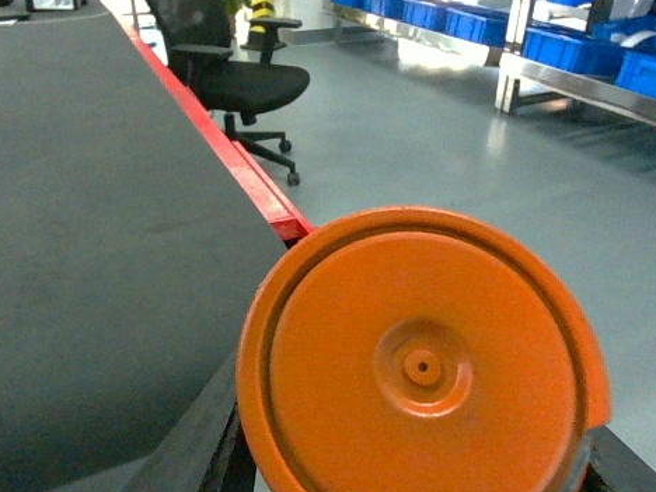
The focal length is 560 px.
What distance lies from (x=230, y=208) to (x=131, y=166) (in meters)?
0.175

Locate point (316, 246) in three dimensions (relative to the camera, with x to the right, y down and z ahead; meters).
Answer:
(-0.002, 0.000, 0.071)

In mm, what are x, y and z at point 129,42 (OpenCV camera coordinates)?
(-435, -446, 1209)

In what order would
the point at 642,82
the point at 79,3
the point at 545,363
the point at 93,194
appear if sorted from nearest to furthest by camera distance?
the point at 545,363 < the point at 93,194 < the point at 79,3 < the point at 642,82

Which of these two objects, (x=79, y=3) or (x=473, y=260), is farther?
(x=79, y=3)

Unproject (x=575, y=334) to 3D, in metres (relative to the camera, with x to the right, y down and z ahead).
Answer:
(0.030, 0.011, 0.069)

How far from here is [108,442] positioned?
1.293ft

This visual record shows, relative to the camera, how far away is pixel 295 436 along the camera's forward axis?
0.067 m

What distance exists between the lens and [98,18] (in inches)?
56.07

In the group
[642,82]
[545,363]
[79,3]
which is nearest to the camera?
[545,363]

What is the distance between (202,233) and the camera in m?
0.557

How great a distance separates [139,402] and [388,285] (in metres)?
0.377

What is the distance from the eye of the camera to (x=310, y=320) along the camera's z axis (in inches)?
2.74

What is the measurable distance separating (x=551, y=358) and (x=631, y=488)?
17 millimetres

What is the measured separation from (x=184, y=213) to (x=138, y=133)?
0.260m

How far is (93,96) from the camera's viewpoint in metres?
0.917

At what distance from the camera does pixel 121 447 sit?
0.401 m

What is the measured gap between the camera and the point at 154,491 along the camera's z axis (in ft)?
0.208

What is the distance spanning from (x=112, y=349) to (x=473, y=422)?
396 millimetres

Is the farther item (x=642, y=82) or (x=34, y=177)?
(x=642, y=82)

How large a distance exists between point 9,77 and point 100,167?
46.8cm

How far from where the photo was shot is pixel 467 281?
0.069 metres

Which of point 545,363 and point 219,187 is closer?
point 545,363
